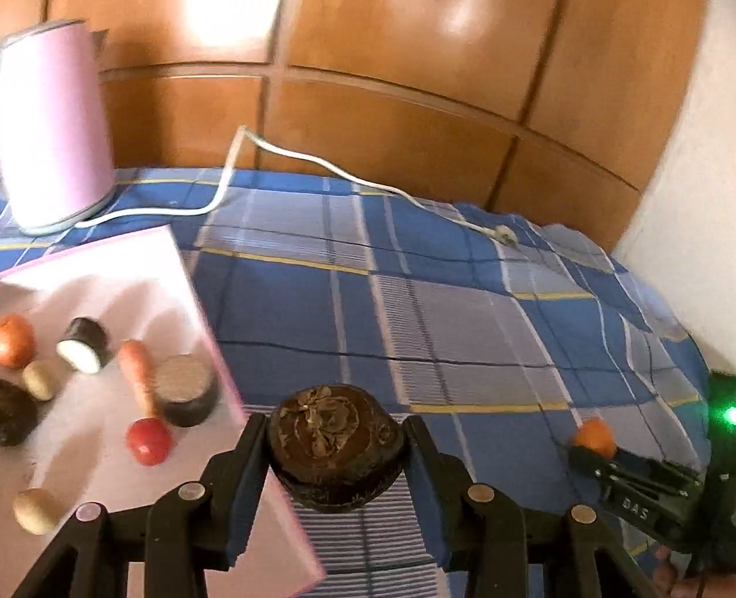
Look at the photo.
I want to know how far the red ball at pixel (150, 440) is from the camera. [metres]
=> roughly 0.146 metres
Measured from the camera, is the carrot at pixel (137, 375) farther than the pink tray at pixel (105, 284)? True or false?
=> false
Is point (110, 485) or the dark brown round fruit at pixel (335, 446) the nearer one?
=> the dark brown round fruit at pixel (335, 446)
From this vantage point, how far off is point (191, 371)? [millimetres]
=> roughly 179 millimetres
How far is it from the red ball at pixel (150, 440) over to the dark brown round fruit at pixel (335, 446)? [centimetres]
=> roughly 12.0 centimetres
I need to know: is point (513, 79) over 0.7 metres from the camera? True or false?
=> false
